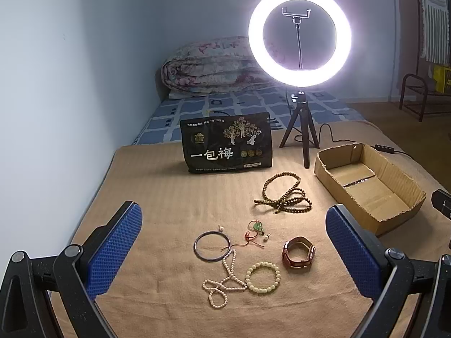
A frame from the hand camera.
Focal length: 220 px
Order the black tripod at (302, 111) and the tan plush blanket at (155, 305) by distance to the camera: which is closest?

tan plush blanket

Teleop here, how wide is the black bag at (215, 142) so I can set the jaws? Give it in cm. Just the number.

15

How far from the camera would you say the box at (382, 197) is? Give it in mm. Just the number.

424

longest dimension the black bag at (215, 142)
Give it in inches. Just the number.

9

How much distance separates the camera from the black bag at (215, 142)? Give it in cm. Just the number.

58

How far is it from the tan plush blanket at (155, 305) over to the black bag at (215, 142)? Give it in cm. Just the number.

41

